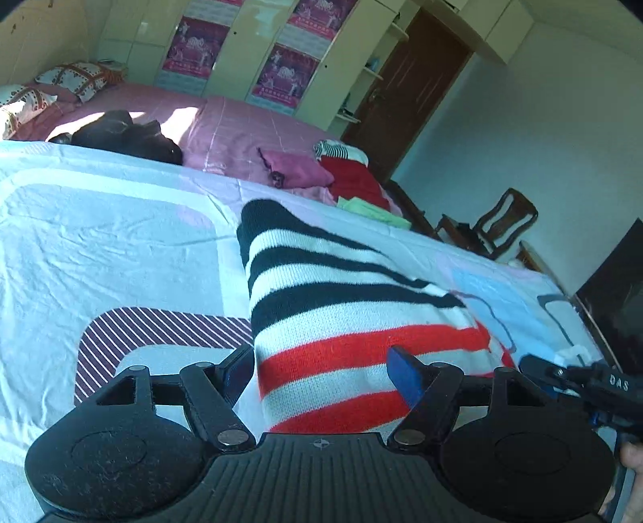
> Where in the image can you see a wooden chair? Answer 'missing' if you can't see it.
(494, 225)
> nearer the camera? the pale blue bedsheet near (101, 241) or the surface at (360, 165)
Answer 'missing' if you can't see it.
the pale blue bedsheet near (101, 241)
> Point to the pink bedspread. Answer 'missing' if you can't see it.
(241, 128)
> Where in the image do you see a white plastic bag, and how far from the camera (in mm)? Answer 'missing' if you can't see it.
missing
> Please tell me the depth of the surface at (488, 99) as seen from the camera. [mm]
approximately 2305 mm
